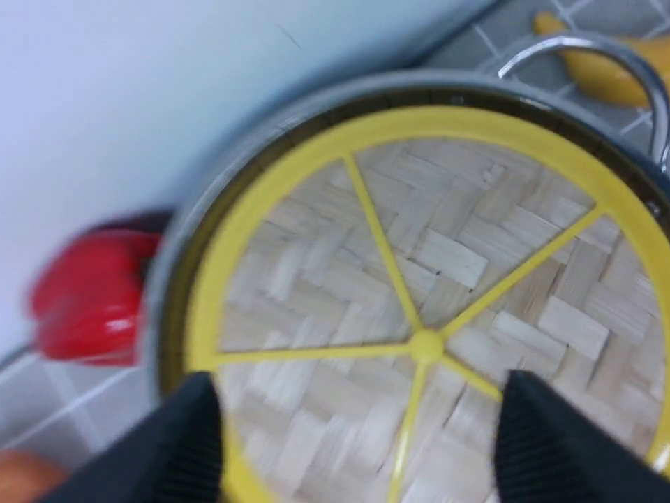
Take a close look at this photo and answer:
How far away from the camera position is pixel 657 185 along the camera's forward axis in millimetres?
282

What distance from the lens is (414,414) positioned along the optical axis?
0.801 ft

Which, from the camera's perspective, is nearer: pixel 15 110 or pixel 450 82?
pixel 15 110

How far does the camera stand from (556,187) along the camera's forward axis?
0.260 meters

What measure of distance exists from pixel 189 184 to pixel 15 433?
17.7cm

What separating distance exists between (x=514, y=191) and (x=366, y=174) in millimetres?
62

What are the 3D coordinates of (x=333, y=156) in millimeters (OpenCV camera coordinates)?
(-1, -41, 272)

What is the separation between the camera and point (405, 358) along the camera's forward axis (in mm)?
248

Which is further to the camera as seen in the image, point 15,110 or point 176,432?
point 15,110

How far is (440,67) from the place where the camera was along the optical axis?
382 millimetres

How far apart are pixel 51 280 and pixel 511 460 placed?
0.265 m

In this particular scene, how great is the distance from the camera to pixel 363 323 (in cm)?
25.5

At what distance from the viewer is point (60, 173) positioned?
262 millimetres

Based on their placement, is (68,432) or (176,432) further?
(68,432)

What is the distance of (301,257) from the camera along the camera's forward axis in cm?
26.9

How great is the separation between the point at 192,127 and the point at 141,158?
0.027 metres

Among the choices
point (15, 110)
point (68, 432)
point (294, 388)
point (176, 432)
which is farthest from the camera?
point (68, 432)

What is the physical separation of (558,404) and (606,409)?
0.164m

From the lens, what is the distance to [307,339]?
258 mm

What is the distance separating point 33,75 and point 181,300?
11.6 centimetres

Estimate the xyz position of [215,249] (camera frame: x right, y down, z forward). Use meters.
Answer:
(-0.054, -0.001, 0.284)

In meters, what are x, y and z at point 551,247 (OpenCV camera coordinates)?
(0.087, -0.002, 0.253)

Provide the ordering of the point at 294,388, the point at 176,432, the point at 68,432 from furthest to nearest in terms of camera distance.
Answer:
the point at 68,432, the point at 294,388, the point at 176,432
